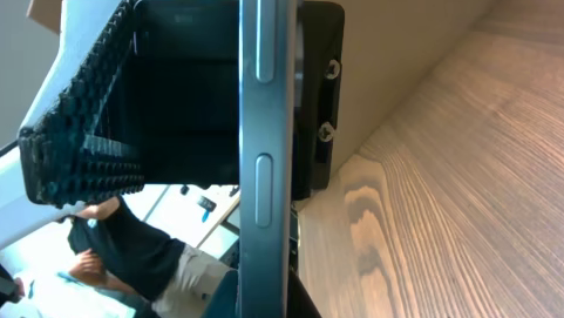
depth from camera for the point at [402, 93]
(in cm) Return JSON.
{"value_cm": 76}
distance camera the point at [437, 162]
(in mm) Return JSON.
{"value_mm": 550}
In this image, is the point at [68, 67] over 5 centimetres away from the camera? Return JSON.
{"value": true}
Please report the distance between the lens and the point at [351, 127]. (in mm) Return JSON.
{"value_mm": 789}
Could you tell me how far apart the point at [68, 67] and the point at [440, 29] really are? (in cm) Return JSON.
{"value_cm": 74}
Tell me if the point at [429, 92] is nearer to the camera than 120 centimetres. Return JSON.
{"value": true}
